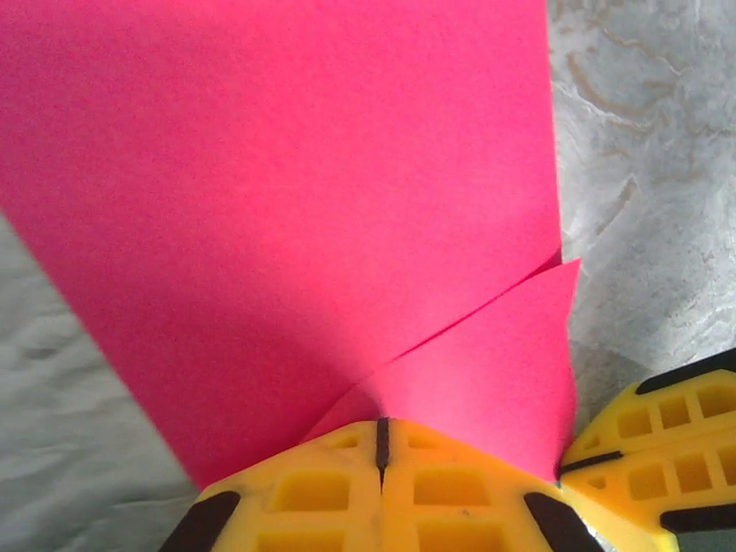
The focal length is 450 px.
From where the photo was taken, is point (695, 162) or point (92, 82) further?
point (695, 162)

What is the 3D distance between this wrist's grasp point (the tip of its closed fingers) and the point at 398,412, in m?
0.008

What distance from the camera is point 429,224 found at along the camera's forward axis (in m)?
0.091

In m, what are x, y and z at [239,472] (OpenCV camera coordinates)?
(-0.021, 0.030, 0.070)

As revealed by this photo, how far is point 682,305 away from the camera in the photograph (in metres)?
0.186

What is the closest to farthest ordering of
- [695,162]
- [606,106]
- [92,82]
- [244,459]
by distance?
[92,82] < [244,459] < [606,106] < [695,162]

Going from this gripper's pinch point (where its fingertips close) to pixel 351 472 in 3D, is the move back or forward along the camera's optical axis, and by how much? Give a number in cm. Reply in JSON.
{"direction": "back", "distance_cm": 2.5}

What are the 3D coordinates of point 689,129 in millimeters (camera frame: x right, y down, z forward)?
(110, -51, 156)

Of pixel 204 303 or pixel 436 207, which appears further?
pixel 436 207

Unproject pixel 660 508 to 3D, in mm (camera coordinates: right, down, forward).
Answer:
(74, 60, 115)

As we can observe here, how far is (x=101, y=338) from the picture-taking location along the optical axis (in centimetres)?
6.0

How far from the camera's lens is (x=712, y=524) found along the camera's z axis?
0.105m

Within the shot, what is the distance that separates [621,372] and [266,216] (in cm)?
14.8

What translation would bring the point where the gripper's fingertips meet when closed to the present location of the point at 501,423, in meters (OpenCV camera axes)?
(0.033, 0.005, 0.029)

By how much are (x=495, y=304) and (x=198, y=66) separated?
0.261ft

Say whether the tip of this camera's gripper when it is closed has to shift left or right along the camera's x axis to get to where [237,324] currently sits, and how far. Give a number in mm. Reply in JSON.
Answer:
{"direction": "left", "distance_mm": 23}

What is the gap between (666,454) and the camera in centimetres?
12.3

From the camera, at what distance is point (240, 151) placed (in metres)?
0.066

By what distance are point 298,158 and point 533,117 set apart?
0.061 metres

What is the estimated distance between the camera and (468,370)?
0.108 meters

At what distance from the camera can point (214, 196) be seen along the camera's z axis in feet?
0.214

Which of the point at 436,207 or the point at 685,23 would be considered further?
the point at 685,23

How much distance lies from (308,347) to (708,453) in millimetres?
110

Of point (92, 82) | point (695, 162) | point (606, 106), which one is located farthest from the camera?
point (695, 162)

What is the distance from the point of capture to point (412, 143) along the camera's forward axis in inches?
3.32

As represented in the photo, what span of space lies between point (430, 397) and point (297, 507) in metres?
0.042

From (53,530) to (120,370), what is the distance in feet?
0.077
